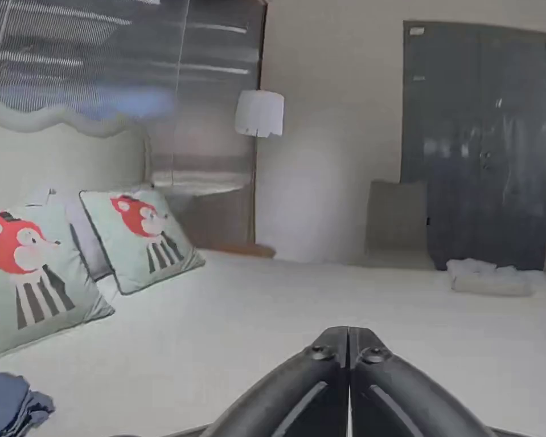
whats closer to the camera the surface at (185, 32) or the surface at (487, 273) the surface at (487, 273)
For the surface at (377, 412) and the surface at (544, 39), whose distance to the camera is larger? the surface at (544, 39)
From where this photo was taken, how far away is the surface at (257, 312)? about 3 ft
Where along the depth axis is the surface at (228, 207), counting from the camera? about 9 ft
